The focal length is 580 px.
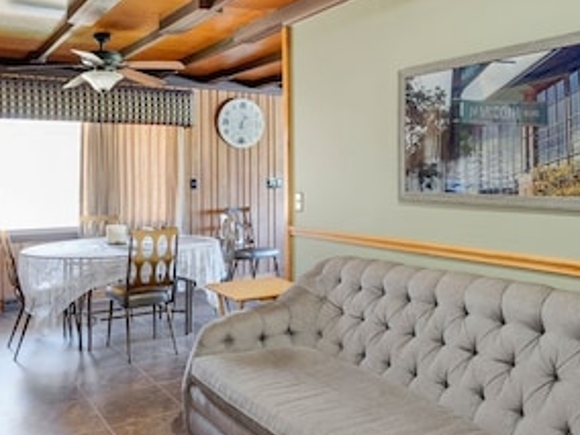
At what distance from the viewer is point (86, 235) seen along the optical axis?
19.3 feet

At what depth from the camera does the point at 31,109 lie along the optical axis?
19.1ft

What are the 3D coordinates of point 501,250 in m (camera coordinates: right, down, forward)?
(0.94, 0.14, 2.69)

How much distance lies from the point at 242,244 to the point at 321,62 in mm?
3650

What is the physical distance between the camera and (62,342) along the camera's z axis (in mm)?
4889

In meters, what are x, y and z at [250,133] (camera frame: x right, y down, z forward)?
(-0.52, -1.06, 7.28)

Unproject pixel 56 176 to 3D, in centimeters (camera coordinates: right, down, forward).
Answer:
(-252, -44, 612)

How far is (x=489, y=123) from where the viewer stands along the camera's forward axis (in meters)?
2.69

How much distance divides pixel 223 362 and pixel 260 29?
2.63 meters

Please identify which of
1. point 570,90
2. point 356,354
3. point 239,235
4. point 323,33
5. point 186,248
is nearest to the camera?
point 570,90

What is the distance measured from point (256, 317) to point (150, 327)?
2.56 metres

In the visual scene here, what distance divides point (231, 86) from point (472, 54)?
4586 millimetres

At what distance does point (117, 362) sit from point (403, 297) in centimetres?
247

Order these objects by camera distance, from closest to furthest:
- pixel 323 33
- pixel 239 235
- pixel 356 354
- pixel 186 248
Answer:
pixel 356 354, pixel 323 33, pixel 186 248, pixel 239 235

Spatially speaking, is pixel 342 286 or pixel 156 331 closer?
pixel 342 286

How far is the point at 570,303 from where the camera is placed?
7.27 ft

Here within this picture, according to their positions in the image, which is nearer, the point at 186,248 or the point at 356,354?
the point at 356,354

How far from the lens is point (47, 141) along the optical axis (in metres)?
6.07

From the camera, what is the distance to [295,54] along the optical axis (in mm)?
4102

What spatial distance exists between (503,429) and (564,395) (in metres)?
0.25

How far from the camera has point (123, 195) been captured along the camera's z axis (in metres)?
6.36

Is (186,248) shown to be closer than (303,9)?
No

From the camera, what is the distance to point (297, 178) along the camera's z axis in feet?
13.4
